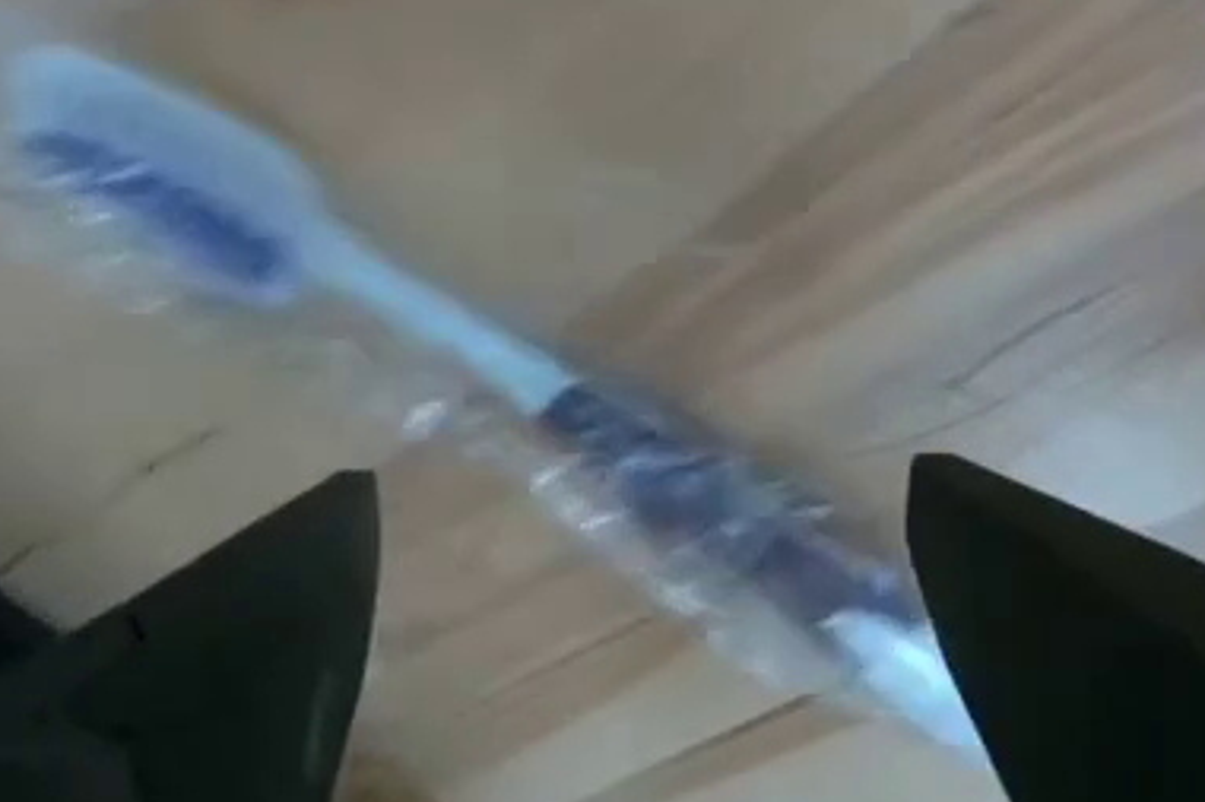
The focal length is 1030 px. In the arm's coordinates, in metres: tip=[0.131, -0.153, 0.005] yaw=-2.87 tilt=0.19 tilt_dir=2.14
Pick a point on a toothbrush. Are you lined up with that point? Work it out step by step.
Toothbrush: pixel (144, 150)
Spot straight below the gripper: (637, 369)
Error right in the image ≈ -0.053 m
Error up in the image ≈ 0.029 m
Image right, in the arm's axes = (cos(yaw), sin(yaw)) = (cos(-2.87), sin(-2.87)) = (-0.963, -0.268)
Image up, in the arm's axes = (-sin(yaw), cos(yaw)) = (0.268, -0.963)
Move = error right × image right + error up × image up = -0.053 × (-0.963, -0.268) + 0.029 × (0.268, -0.963) = (0.059, -0.014) m
Target = tip + move = (0.131, -0.153) + (0.059, -0.014) = (0.190, -0.167) m
Length of the move = √(0.059² + (-0.014)²) = 0.061 m
Lined up (within 0.02 m)? 0.061 ≥ 0.02, so no
